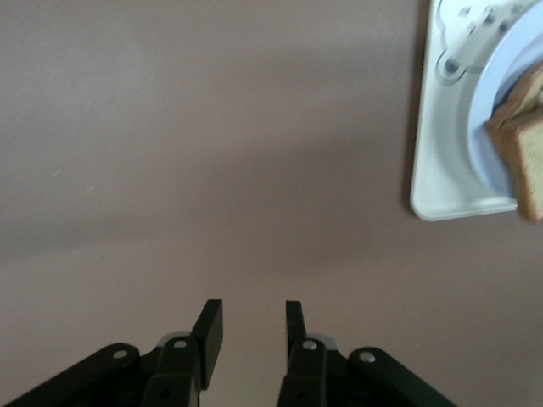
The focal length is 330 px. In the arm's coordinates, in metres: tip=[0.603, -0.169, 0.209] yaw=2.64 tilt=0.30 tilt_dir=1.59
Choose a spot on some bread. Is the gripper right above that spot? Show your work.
Bread: pixel (515, 126)
Going straight down, the gripper lands at: (234, 199)
Gap right in the image ~ 0.272 m
Gap up in the image ~ 0.076 m
Image right, in the arm's axes = (cos(yaw), sin(yaw)) = (cos(2.64), sin(2.64)) = (-0.877, 0.481)
Image up, in the arm's axes = (-sin(yaw), cos(yaw)) = (-0.481, -0.877)
Move = gap right * image right + gap up * image up = 0.272 * (-0.877, 0.481) + 0.076 * (-0.481, -0.877) = (-0.275, 0.064) m
Goal = tip + move = (0.603, -0.169) + (-0.275, 0.064) = (0.328, -0.105) m
Length of the move = sqrt((-0.275)**2 + 0.064**2) = 0.282 m
Lined up (within 0.02 m)? 0.282 >= 0.02, so no
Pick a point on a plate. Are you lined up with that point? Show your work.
Plate: pixel (519, 50)
Going straight down, the gripper lands at: (234, 199)
Gap right in the image ~ 0.305 m
Gap up in the image ~ 0.148 m
Image right, in the arm's axes = (cos(yaw), sin(yaw)) = (cos(2.64), sin(2.64)) = (-0.877, 0.481)
Image up, in the arm's axes = (-sin(yaw), cos(yaw)) = (-0.481, -0.877)
Move = gap right * image right + gap up * image up = 0.305 * (-0.877, 0.481) + 0.148 * (-0.481, -0.877) = (-0.339, 0.017) m
Goal = tip + move = (0.603, -0.169) + (-0.339, 0.017) = (0.264, -0.152) m
Length of the move = sqrt((-0.339)**2 + 0.017**2) = 0.339 m
Lined up (within 0.02 m)? 0.339 >= 0.02, so no
